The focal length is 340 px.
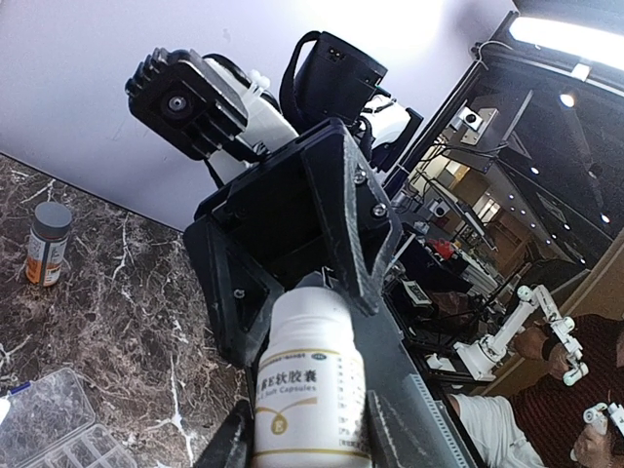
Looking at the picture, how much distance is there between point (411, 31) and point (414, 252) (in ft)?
10.216

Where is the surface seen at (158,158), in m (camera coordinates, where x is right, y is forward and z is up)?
(-0.306, 0.648, 0.162)

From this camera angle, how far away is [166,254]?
0.586 meters

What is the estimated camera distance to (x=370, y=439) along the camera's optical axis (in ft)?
0.242

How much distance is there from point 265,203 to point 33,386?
0.336 meters

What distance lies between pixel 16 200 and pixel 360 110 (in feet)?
1.848

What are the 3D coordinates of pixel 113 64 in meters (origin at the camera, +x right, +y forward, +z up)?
(-0.367, 0.516, 0.329)

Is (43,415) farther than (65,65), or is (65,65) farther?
(65,65)

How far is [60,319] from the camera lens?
0.343m

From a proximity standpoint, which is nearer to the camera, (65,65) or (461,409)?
(65,65)

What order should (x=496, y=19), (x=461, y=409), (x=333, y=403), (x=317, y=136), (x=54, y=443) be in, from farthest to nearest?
(x=461, y=409), (x=496, y=19), (x=54, y=443), (x=317, y=136), (x=333, y=403)

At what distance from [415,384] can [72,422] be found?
2.340ft

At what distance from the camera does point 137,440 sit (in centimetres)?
29.1

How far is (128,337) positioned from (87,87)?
489 millimetres

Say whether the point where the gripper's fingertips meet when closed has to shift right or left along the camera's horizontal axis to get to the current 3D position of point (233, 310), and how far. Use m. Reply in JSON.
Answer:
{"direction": "left", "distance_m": 0.033}

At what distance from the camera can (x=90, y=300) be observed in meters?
0.397

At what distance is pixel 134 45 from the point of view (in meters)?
0.508

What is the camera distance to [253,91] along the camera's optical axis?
158 millimetres

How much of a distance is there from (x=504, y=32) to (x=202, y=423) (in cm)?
98.4

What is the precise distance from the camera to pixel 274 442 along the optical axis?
0.232ft

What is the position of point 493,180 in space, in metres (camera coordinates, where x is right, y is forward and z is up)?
(3.163, 4.913, 0.907)

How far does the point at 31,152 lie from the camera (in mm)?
545

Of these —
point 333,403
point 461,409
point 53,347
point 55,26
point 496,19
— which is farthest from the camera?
point 461,409

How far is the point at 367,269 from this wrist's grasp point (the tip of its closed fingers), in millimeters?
61

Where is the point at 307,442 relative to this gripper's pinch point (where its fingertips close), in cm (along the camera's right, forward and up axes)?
(-0.2, -2.4, 0.5)

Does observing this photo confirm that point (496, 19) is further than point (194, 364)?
Yes

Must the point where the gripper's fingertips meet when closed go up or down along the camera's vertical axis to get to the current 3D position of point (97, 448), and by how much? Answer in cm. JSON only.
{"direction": "down", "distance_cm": 16.5}
